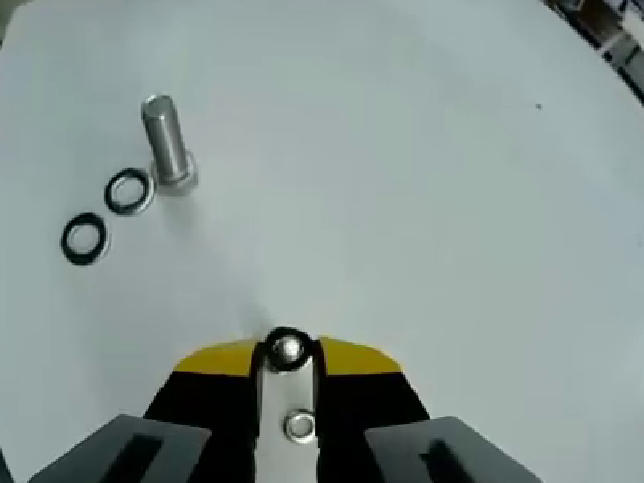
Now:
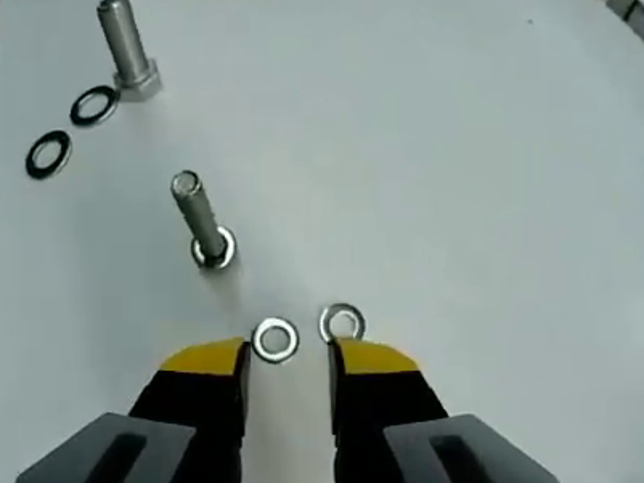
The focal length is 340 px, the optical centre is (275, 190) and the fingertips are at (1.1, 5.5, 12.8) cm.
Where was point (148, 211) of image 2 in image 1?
[191, 314]
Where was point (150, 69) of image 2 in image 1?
[188, 165]
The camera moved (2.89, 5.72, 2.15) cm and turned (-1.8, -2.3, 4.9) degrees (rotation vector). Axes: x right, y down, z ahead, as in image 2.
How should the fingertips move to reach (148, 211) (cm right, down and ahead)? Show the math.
Match in image 1: (191, 314)
Lens distortion: too large to triangulate
Depth by eye ≈ 15.8 cm
Right of the camera ≈ -6.2 cm
Down from the camera ≈ 1.0 cm
From the fingertips = (right, down, depth) - fingertips = (-6.2, 1.0, 15.8) - (1.1, 5.5, 12.8) = (-7.3, -4.5, 3.0) cm
Between the fingers? no
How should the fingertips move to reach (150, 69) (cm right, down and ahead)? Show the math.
Match in image 1: (188, 165)
Lens distortion: too large to triangulate
Depth by eye ≈ 19.0 cm
Right of the camera ≈ -7.8 cm
Down from the camera ≈ -7.4 cm
From the fingertips = (right, down, depth) - fingertips = (-7.8, -7.4, 19.0) - (1.1, 5.5, 12.8) = (-8.9, -12.9, 6.2) cm
Between the fingers? no
